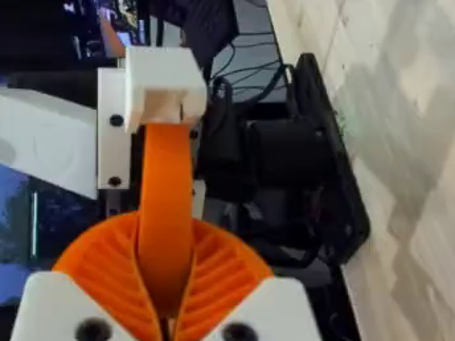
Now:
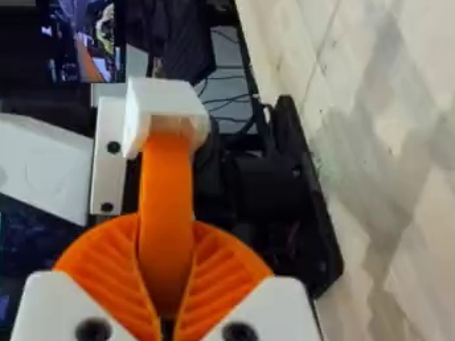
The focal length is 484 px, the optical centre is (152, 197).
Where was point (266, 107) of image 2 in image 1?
[288, 67]
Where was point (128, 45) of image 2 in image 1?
[152, 17]
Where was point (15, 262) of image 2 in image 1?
[53, 241]
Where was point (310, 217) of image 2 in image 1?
[334, 180]
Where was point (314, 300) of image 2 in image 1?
[341, 267]
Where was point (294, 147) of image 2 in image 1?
[317, 106]
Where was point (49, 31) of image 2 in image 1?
[72, 7]
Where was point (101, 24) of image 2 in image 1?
out of view
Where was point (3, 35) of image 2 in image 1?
[29, 15]
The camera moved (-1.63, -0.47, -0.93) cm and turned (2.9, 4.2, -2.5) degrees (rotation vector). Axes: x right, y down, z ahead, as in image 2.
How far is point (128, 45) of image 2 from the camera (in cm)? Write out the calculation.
Same point in image 1: (152, 17)
Lens distortion: small
Without the rotation = (152, 17) rotated by (-2.9, -4.2, 2.5) degrees = (124, 43)
Shift in x = 124 - 128 = -4 px, too small to triangulate
Depth by eye ≈ 200.8 cm
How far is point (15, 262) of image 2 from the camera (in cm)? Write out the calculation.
Same point in image 1: (53, 241)
Lens distortion: small
Without the rotation = (53, 241) rotated by (-2.9, -4.2, 2.5) degrees = (12, 262)
Shift in x = 12 - 15 = -3 px, too small to triangulate
Depth by eye ≈ 253.0 cm
